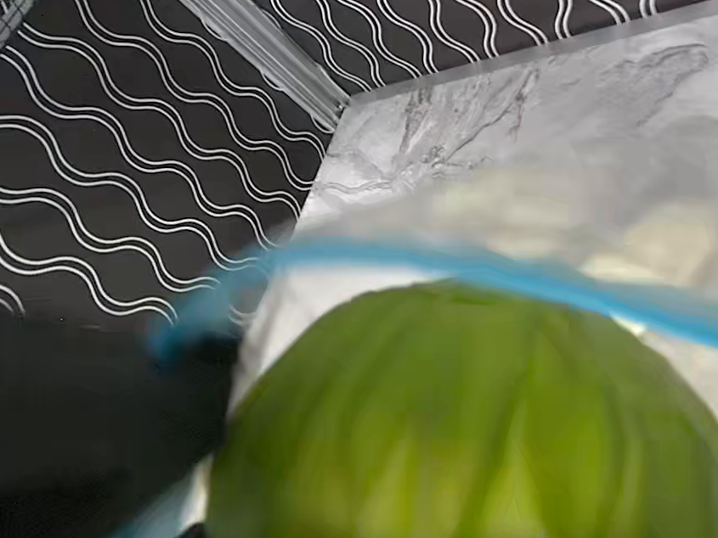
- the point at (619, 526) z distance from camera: 6.8 centimeters
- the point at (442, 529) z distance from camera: 7.3 centimeters
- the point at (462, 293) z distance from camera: 9.1 centimeters
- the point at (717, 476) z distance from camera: 7.3 centimeters
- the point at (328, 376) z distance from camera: 8.6 centimeters
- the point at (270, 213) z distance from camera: 69.9 centimeters
